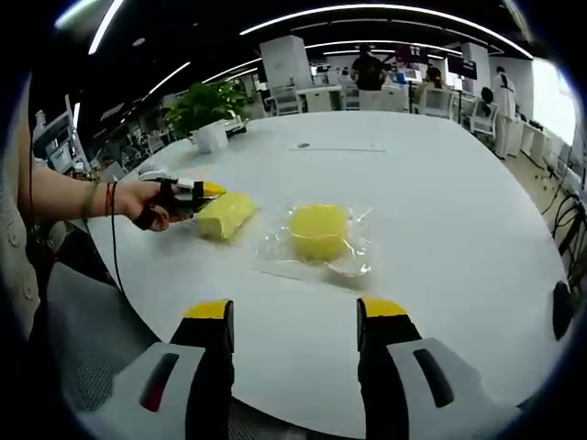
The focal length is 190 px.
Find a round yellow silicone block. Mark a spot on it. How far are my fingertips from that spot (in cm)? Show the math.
Where the fingertips would meet: at (310, 295), depth ≈ 12.8 cm
Round yellow silicone block: at (316, 225), depth ≈ 24.4 cm
Ahead = object depth - fingertip depth = 24.4 - 12.8 = 11.6 cm
Right of the fingertips ≈ 1.7 cm
Down from the fingertips ≈ -4.5 cm
Total distance = √(ahead² + right² + down²) = √(11.6² + 1.7² + (-4.5)²) = 12.6 cm
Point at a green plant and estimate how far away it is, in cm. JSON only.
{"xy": [206, 104], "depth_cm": 63.0}
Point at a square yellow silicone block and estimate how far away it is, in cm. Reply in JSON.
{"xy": [223, 215], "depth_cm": 30.0}
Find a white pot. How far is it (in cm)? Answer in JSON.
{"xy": [211, 139], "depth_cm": 73.4}
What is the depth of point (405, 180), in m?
0.347
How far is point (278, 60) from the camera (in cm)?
405.8
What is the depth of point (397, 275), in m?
0.204
